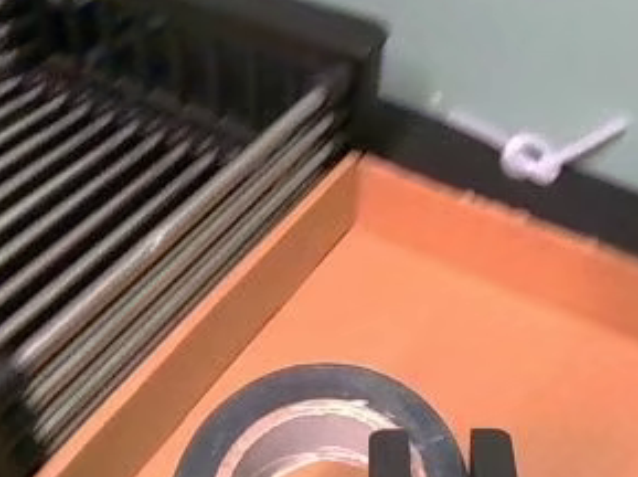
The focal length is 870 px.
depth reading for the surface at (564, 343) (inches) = 14.2
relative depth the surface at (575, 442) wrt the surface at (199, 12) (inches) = -3.3
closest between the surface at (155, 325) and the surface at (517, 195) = surface at (155, 325)
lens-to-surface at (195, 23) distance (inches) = 16.3
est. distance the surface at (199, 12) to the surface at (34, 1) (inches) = 4.5
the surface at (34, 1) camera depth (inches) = 18.4
